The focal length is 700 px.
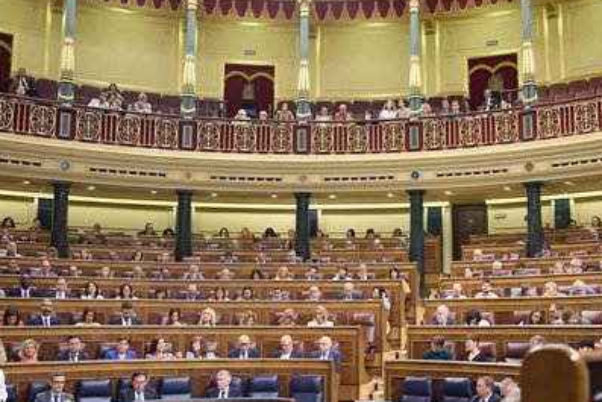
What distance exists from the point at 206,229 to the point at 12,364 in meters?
10.5

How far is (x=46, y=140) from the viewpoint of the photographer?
44.5ft

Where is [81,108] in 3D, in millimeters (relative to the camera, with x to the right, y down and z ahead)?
(-4144, -1747, 14083)

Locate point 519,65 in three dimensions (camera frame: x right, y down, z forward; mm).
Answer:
(5076, -3146, 15929)

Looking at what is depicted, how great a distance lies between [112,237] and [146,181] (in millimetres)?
1847

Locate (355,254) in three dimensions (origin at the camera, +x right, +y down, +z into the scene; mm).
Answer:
(1112, 1075, 14061)

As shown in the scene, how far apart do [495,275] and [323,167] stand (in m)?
4.93

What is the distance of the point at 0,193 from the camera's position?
52.3 ft

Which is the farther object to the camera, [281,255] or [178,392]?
[281,255]

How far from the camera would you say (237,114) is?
51.0ft

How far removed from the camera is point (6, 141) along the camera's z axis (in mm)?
13163

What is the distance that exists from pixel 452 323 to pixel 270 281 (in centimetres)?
340

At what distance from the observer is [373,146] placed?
14.3m

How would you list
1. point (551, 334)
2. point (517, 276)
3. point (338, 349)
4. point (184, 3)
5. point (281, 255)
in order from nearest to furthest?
1. point (551, 334)
2. point (338, 349)
3. point (517, 276)
4. point (281, 255)
5. point (184, 3)

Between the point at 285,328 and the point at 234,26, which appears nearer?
the point at 285,328

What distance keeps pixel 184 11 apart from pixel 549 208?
9.48m

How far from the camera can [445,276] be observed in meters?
12.5

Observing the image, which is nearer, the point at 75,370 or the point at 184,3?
the point at 75,370

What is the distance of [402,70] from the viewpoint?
1704 centimetres

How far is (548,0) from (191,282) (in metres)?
10.4

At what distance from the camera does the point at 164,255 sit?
46.0 ft

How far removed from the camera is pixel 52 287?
10.0 metres

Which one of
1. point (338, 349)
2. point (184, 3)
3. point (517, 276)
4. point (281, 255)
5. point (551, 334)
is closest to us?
point (551, 334)
